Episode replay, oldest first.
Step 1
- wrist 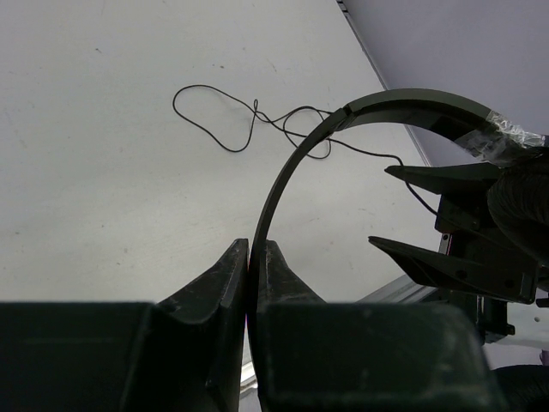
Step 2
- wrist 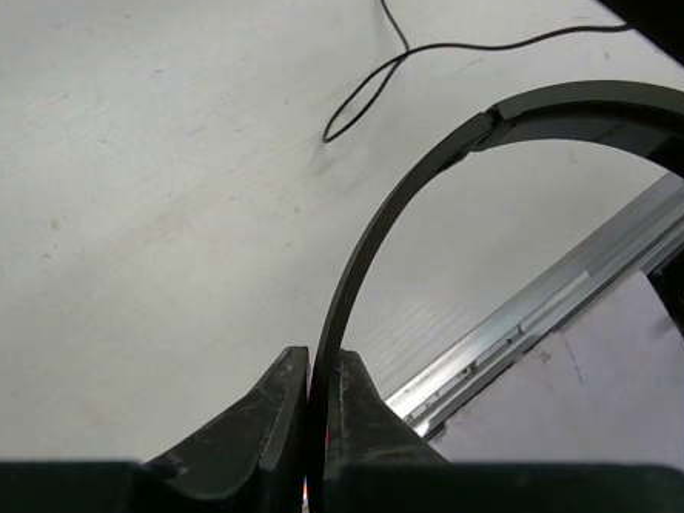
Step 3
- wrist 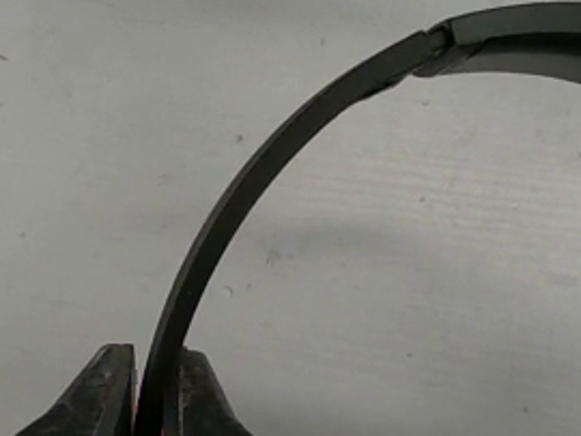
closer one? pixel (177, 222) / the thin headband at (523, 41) The thin headband at (523, 41).
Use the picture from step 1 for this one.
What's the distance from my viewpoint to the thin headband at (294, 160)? 130 millimeters.
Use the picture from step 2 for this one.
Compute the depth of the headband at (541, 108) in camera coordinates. 131 millimeters.
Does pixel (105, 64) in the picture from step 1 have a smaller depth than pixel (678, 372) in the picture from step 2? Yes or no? No.
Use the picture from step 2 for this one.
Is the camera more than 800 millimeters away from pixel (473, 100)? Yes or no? No.
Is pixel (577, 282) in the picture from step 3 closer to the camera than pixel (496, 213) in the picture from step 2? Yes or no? Yes.
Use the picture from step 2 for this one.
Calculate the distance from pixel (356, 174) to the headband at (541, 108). 285 millimeters.
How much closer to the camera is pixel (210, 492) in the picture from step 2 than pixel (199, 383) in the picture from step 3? 57 millimeters.
